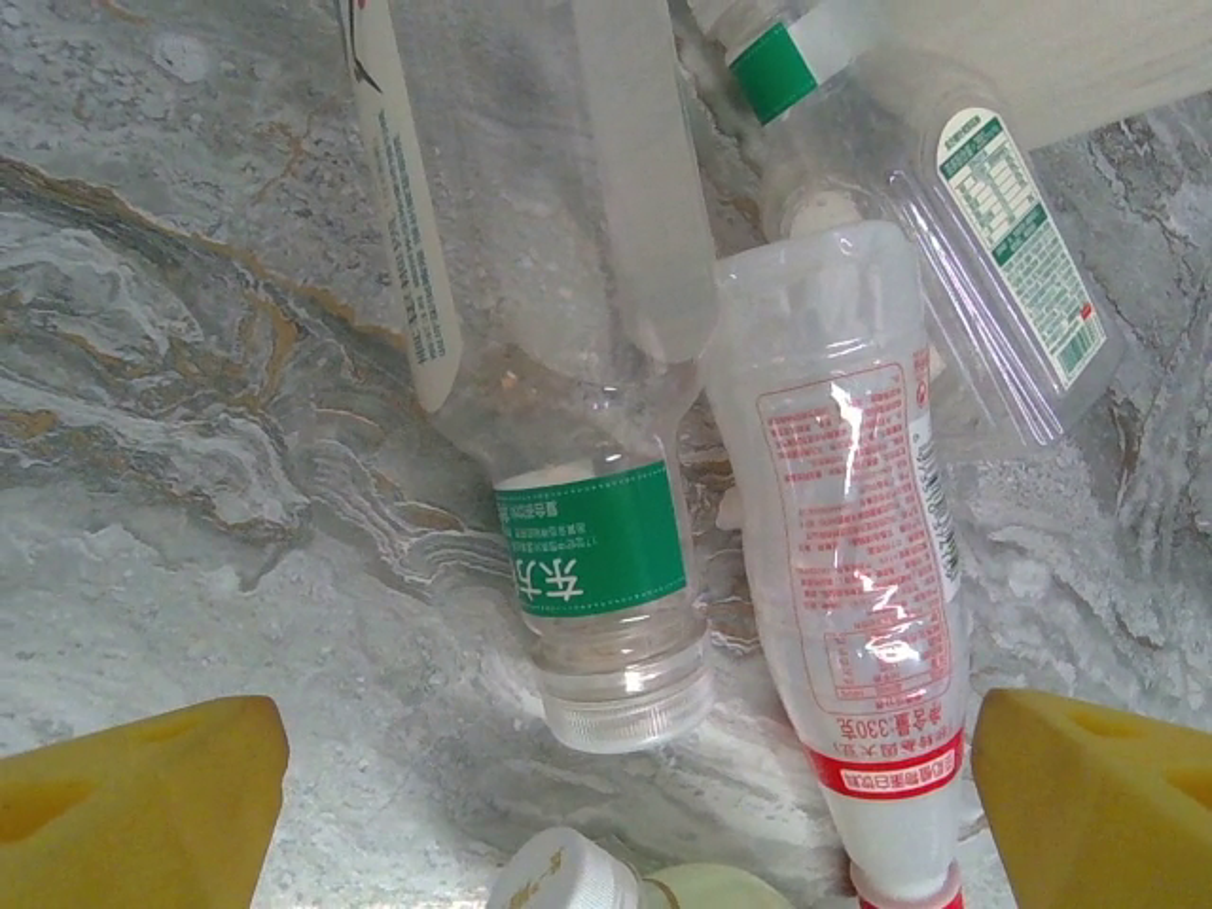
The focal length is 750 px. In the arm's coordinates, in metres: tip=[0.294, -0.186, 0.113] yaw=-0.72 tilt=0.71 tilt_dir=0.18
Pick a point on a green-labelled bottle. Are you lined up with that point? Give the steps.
Green-labelled bottle: at (597, 578)
Going straight down, the gripper lands at: (435, 631)
Gap right in the image ≈ 0.021 m
Gap up in the image ≈ 0.016 m
Image right, in the arm's axes = (cos(yaw), sin(yaw)) = (cos(-0.72), sin(-0.72)) = (0.752, -0.659)
Image up, in the arm's axes = (-sin(yaw), cos(yaw)) = (0.659, 0.752)
Move = gap right × image right + gap up × image up = 0.021 × (0.752, -0.659) + 0.016 × (0.659, 0.752) = (0.026, -0.002) m
Target = tip + move = (0.294, -0.186) + (0.026, -0.002) = (0.320, -0.188) m
Length of the move = √(0.026² + (-0.002)²) = 0.026 m
Lined up (within 0.02 m)? 0.026 ≥ 0.02, so no
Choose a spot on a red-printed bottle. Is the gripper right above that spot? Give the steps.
Red-printed bottle: at (853, 550)
Going straight down, the gripper lands at: (435, 631)
Gap right in the image ≈ 0.084 m
Gap up in the image ≈ 0.020 m
Image right, in the arm's axes = (cos(yaw), sin(yaw)) = (cos(-0.72), sin(-0.72)) = (0.752, -0.659)
Image up, in the arm's axes = (-sin(yaw), cos(yaw)) = (0.659, 0.752)
Move = gap right × image right + gap up × image up = 0.084 × (0.752, -0.659) + 0.020 × (0.659, 0.752) = (0.076, -0.040) m
Target = tip + move = (0.294, -0.186) + (0.076, -0.040) = (0.370, -0.226) m
Length of the move = √(0.076² + (-0.040)²) = 0.086 m
Lined up (within 0.02 m)? 0.086 ≥ 0.02, so no
